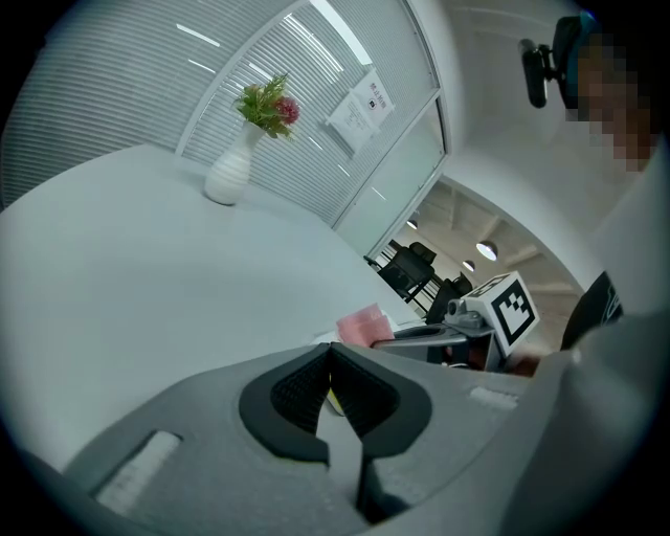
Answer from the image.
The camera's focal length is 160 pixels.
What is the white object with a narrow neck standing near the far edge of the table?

It is a white vase holding a flower and some greenery.

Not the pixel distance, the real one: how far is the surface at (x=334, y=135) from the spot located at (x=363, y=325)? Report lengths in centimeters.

107 centimeters

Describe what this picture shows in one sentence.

A wide-angle view from a gripper shows a white table with a vase of flowers, a small pink item and another gripper device carrying a black-and-white marker cube, with a glass partition with blinds behind and a person partly visible at the right.

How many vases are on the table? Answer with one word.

One

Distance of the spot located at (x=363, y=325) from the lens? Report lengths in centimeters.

18 centimeters

